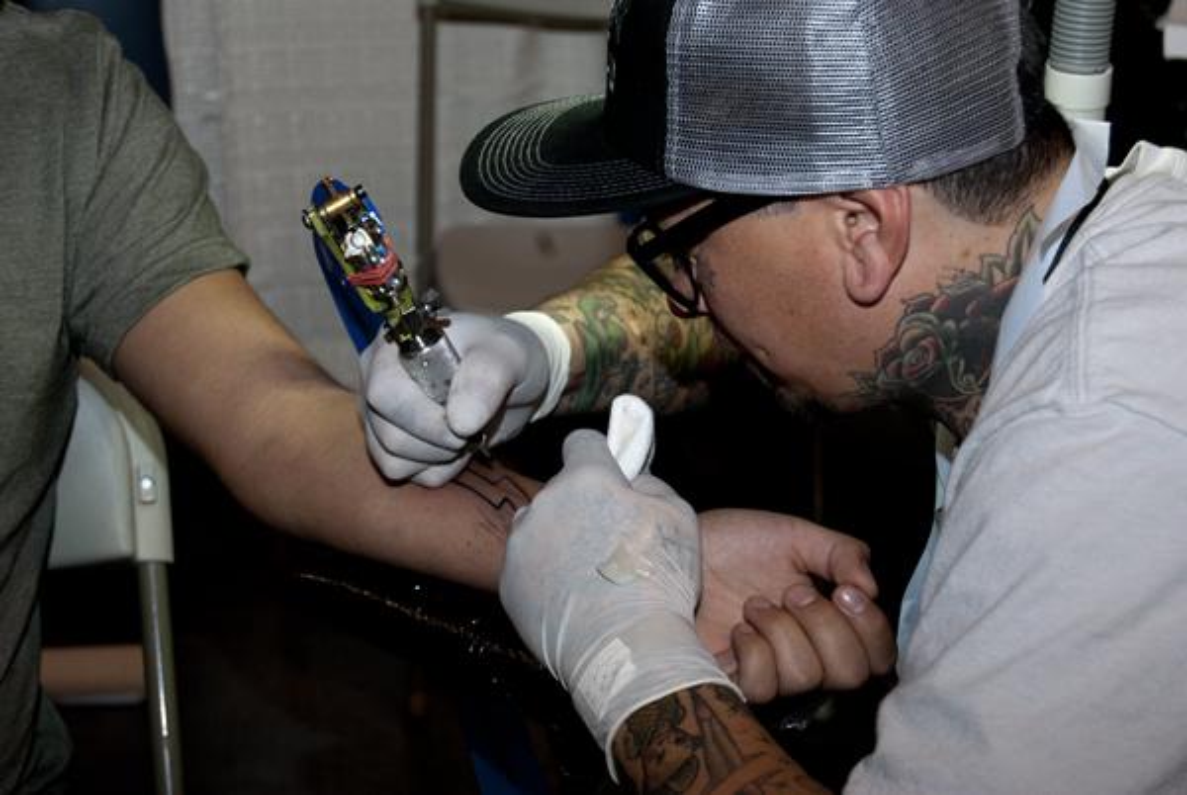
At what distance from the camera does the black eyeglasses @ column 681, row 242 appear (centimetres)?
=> About 123.1 centimetres.
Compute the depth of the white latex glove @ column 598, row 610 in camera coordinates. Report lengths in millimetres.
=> About 1230 millimetres.
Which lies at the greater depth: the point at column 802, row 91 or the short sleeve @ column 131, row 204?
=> The short sleeve @ column 131, row 204.
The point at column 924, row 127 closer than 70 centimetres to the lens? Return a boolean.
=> False
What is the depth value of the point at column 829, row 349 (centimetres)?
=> About 123.6 centimetres.
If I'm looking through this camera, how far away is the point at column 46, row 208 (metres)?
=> About 1.378 metres.
